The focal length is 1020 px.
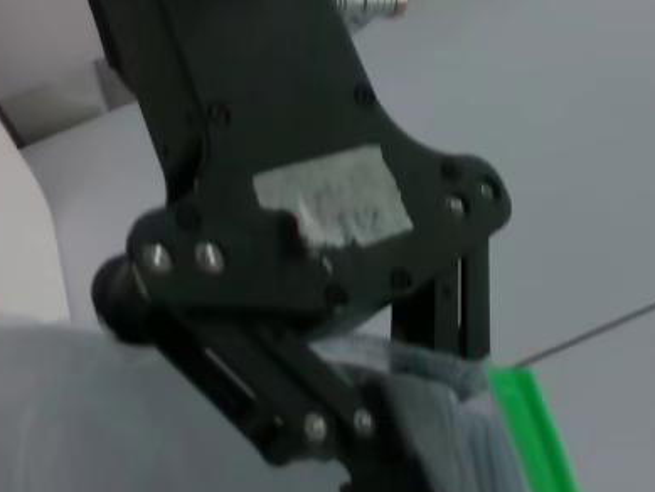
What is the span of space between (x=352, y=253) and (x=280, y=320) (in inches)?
0.68

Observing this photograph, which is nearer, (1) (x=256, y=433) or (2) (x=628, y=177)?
(1) (x=256, y=433)

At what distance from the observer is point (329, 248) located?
0.170 metres

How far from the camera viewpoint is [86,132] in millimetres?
812

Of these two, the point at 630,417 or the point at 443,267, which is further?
the point at 630,417

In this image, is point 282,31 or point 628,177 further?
point 628,177

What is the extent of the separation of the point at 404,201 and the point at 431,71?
0.587 meters

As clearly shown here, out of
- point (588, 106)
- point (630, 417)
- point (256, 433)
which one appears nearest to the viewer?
point (256, 433)

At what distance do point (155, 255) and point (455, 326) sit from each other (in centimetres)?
5.9

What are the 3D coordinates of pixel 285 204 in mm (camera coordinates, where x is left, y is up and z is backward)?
(7, 7, -170)

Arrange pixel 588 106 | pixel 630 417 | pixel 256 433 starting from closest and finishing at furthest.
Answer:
1. pixel 256 433
2. pixel 630 417
3. pixel 588 106

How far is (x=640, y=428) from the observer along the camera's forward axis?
1.657 feet

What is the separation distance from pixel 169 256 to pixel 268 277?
0.016m

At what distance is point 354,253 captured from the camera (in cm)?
17.2

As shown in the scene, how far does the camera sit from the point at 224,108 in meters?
0.172

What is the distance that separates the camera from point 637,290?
22.09 inches

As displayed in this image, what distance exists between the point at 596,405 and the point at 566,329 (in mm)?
51

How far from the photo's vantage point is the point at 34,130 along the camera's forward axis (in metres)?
0.813

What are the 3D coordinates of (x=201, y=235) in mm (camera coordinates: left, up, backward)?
(20, 2, -161)

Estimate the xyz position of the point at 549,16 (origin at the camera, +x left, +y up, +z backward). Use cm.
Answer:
(-16.6, 17.2, -75.5)

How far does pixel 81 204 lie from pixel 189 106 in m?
0.599

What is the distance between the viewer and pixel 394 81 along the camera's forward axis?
755 mm

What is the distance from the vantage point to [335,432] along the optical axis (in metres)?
0.165
